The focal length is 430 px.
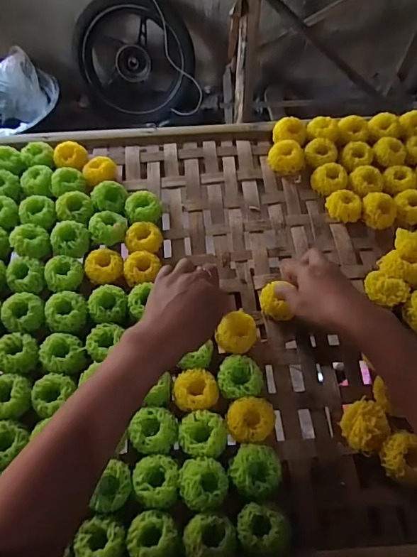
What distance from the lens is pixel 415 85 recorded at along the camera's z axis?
2.156 m

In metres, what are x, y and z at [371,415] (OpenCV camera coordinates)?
(0.178, 0.150, 0.469)

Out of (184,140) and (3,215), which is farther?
(184,140)

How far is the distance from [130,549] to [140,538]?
1.2 cm

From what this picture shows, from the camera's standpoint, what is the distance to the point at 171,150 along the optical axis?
26.86 inches

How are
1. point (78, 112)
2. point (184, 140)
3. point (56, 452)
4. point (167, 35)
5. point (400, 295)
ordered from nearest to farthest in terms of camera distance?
1. point (56, 452)
2. point (400, 295)
3. point (184, 140)
4. point (167, 35)
5. point (78, 112)

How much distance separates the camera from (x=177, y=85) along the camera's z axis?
2022 mm

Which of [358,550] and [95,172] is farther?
[95,172]

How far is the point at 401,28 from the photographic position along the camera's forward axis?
1.972 meters

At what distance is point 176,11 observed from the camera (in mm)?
1847

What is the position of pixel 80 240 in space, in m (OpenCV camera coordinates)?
(-0.172, -0.051, 0.577)

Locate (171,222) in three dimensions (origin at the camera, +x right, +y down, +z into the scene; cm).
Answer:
(-5.4, -8.1, 62.0)

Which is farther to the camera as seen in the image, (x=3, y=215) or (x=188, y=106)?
(x=188, y=106)

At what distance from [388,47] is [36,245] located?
2.119 metres

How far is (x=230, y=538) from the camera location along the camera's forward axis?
40.6 cm

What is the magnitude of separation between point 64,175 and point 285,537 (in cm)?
53.2

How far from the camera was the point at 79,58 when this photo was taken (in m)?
2.000

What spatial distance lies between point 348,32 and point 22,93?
5.190ft

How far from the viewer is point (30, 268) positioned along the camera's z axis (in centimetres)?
54.7

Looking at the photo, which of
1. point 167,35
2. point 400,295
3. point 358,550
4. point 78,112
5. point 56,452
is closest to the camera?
point 56,452

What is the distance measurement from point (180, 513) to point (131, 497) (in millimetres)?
52

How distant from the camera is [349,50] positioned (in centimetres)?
205.7

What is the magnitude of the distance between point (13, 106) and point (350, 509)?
228.6cm
